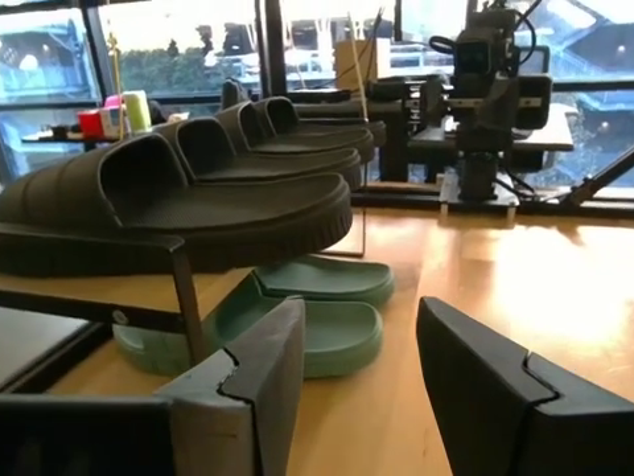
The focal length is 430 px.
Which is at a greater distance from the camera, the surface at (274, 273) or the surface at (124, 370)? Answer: the surface at (274, 273)
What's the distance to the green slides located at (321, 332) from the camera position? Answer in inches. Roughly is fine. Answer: 15 inches
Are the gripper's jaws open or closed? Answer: Open
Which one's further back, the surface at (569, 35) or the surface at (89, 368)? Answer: the surface at (569, 35)
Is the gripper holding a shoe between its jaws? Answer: No
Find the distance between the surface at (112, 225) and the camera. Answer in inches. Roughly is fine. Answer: 9 inches
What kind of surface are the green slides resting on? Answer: A light wooden surface
